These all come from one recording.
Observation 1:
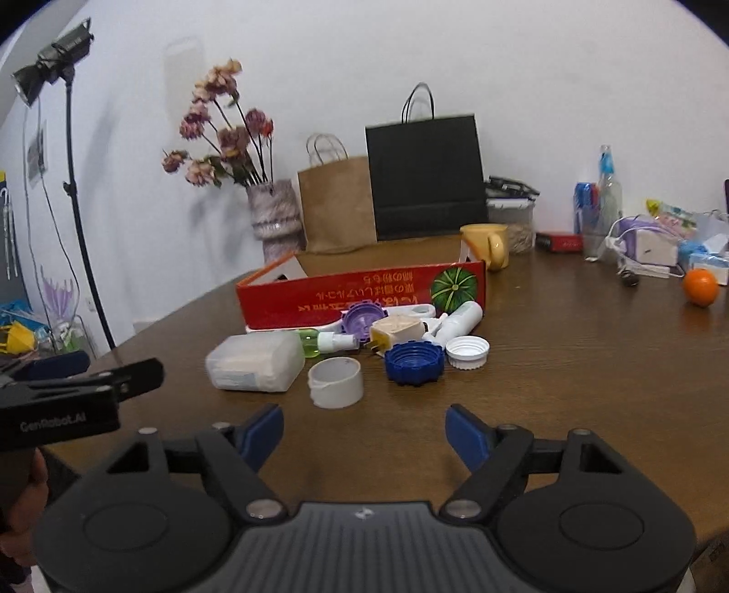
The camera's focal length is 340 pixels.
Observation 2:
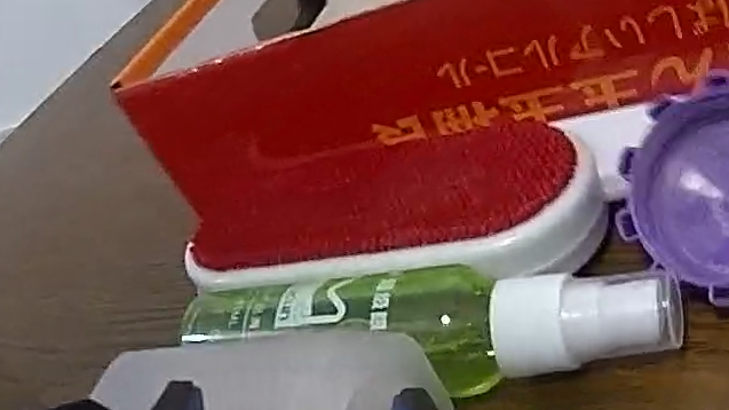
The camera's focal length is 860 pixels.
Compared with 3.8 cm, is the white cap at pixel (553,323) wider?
no

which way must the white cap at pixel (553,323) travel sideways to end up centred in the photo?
left

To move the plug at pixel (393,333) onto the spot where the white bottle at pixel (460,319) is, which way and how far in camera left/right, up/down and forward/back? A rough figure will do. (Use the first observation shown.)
right: 7 cm, up: 1 cm, forward: 2 cm

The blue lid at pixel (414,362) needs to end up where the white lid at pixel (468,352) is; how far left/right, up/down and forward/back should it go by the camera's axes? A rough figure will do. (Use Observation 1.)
right: 5 cm, up: 1 cm, forward: 2 cm

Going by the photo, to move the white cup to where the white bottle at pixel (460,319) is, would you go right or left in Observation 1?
right

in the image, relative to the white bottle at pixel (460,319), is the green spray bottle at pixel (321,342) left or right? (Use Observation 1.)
left

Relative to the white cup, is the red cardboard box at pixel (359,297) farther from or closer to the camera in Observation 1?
farther

